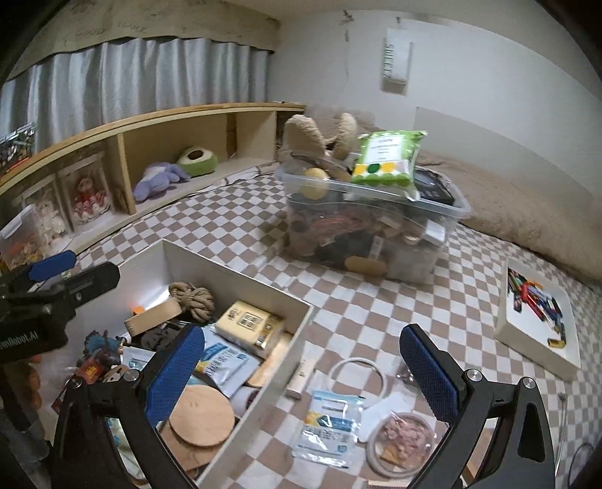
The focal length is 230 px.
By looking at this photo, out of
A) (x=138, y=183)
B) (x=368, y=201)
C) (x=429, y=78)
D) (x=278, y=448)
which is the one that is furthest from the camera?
(x=429, y=78)

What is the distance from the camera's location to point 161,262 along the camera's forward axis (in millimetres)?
331

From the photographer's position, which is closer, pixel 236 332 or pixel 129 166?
pixel 236 332

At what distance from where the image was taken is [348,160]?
0.404m

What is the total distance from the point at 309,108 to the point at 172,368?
127.8cm

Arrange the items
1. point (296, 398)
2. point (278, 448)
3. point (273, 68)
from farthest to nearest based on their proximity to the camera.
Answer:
point (273, 68), point (296, 398), point (278, 448)

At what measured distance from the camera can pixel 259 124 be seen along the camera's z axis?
956 millimetres

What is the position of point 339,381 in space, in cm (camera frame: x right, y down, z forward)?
(5.0, 16.7, 28.3)

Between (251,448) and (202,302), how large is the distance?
0.201m

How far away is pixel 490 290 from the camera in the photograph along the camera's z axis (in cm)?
43.5

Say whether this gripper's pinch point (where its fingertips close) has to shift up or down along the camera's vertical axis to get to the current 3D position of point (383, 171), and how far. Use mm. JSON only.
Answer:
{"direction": "up", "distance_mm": 180}

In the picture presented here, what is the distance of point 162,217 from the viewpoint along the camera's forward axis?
0.579 metres

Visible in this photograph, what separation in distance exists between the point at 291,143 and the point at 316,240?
0.688 feet

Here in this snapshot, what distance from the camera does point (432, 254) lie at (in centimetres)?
41.7

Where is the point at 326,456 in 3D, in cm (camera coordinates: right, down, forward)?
(2.6, 22.4, 19.0)

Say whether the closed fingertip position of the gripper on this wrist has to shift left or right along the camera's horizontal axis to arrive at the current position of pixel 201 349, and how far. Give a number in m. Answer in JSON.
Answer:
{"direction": "left", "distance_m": 0.051}

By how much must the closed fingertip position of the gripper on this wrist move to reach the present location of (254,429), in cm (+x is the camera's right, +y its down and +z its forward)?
(-5.0, 13.4, 5.3)

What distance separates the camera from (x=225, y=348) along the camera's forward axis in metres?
0.252

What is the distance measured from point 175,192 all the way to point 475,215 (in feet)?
3.490

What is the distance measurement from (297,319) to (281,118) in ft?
3.421

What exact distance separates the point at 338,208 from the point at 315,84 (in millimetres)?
1071

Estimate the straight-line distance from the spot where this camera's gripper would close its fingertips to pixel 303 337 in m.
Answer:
0.127

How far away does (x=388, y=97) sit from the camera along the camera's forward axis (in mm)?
891

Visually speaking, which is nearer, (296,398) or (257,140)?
(296,398)

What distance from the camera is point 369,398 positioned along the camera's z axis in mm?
255

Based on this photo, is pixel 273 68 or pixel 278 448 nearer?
pixel 278 448

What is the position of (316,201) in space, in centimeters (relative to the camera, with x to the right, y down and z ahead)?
(2.4, -10.8, 42.7)
